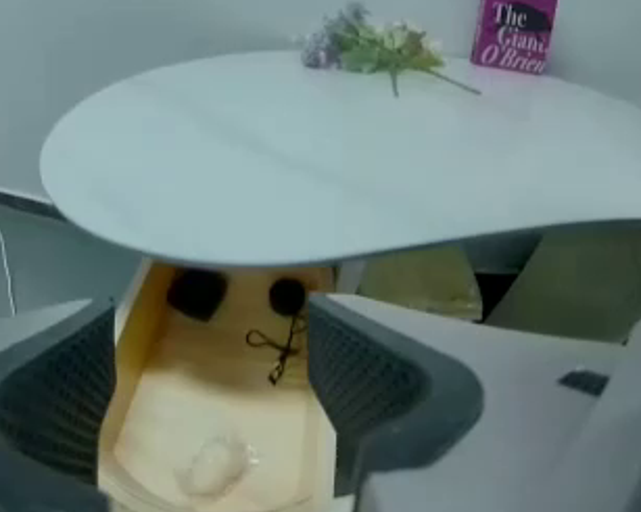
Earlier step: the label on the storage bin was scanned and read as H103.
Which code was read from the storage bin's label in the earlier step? The code read from the storage bin's label was H103.
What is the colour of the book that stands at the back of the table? Pinkish purple
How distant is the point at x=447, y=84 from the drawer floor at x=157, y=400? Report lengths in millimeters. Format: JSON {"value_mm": 613}
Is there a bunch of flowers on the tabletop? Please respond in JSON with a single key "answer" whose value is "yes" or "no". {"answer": "yes"}
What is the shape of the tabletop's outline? The tabletop has a smooth, curved outline with a rounded left end.
